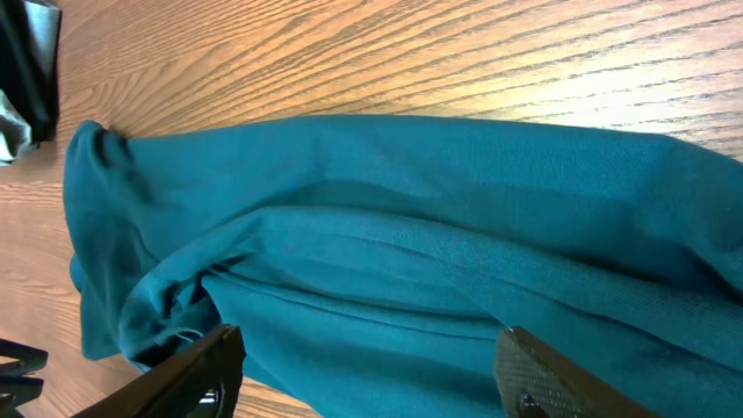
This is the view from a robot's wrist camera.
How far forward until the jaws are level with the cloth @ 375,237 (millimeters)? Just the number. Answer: 122
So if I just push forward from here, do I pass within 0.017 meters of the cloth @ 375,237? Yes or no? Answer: No.
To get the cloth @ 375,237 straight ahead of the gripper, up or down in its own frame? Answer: down
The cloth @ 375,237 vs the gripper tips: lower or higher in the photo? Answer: Higher.
